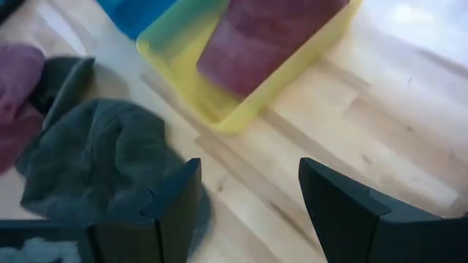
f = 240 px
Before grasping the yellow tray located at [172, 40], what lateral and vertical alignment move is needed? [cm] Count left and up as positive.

+10.9, +5.9

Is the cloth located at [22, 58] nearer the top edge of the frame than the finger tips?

yes

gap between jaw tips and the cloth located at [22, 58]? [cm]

44.9

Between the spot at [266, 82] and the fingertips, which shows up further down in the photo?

the fingertips

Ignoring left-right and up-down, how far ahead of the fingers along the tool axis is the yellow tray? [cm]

31.4

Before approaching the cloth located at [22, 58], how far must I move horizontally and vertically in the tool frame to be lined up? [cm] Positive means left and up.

+34.1, +3.4

